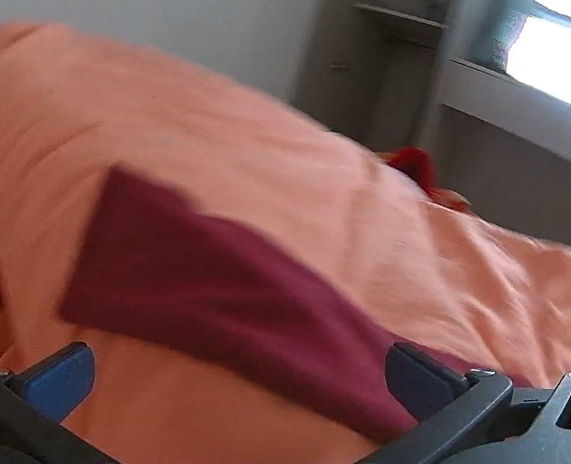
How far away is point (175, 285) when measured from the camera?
0.173 meters

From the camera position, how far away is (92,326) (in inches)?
6.78

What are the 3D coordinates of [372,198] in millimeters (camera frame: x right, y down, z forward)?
(103, -39, 527)

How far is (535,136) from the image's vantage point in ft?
5.101

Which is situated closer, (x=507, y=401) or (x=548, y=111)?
(x=507, y=401)

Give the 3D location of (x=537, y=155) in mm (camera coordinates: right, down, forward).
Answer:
(1175, -354, 1849)

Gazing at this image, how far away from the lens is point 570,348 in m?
0.413

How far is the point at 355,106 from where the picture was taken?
6.655 feet

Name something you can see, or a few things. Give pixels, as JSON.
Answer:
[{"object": "orange sheet", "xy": [175, 123]}]

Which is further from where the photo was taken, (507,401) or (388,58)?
(388,58)

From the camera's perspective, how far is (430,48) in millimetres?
2102

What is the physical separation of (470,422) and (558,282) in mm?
563

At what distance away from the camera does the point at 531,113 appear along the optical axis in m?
1.544

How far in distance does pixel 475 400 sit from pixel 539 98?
1.802 metres

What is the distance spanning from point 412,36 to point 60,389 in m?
2.281

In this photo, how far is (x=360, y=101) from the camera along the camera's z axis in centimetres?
203.4

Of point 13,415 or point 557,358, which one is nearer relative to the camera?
point 13,415

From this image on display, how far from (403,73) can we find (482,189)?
68.6cm
